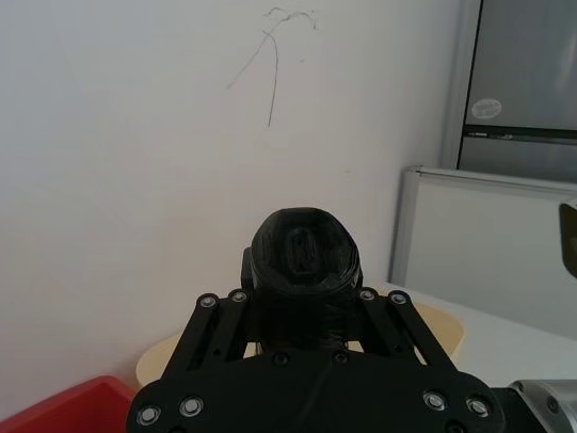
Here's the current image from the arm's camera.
I want to know how far the spot at (58, 5) is from the camera.
A. 21 inches B. 12 inches
B. 12 inches
If you measured from the camera, would the spot at (70, 313) or the spot at (503, 137) be closer?
A. the spot at (503, 137) B. the spot at (70, 313)
B. the spot at (70, 313)
How far does the camera sit from the spot at (108, 113)?
A. 14 inches B. 27 inches C. 52 inches
A. 14 inches
Is the spot at (464, 235) less than 50 inches away from where the picture was taken?
A. No B. Yes
B. Yes
